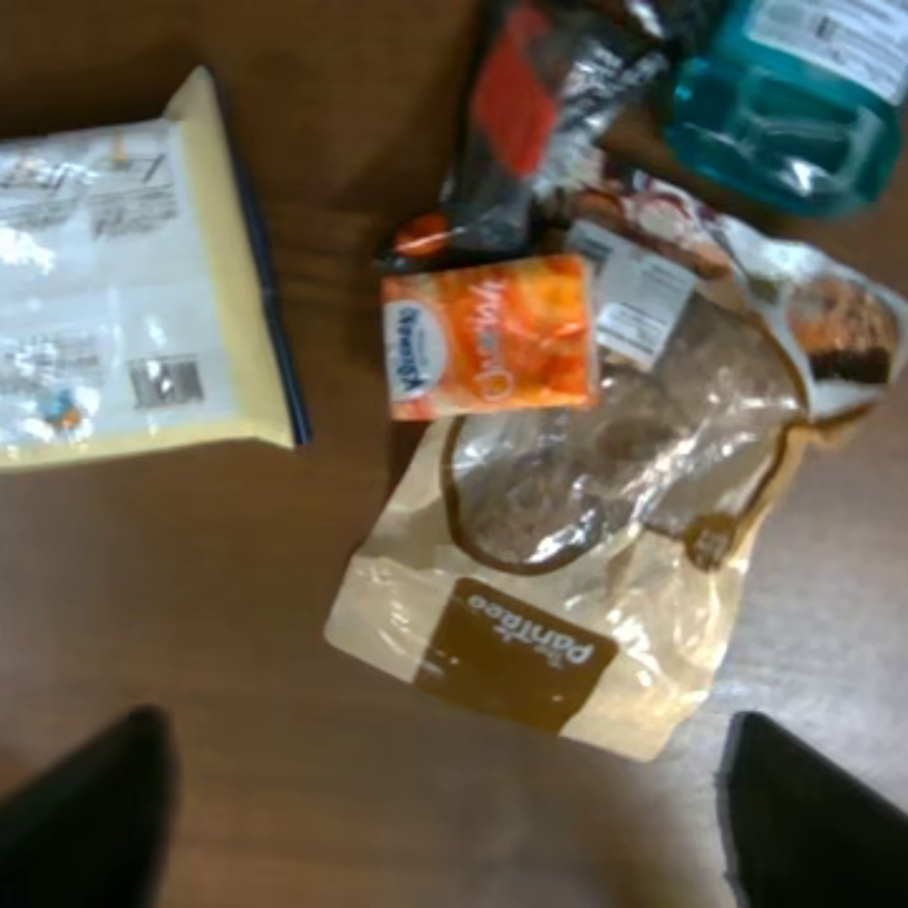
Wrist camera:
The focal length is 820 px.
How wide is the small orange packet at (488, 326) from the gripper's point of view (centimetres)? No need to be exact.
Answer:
5 centimetres
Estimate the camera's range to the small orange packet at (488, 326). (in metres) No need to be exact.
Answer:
0.29 metres
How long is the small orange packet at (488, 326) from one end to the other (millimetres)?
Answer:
73 millimetres
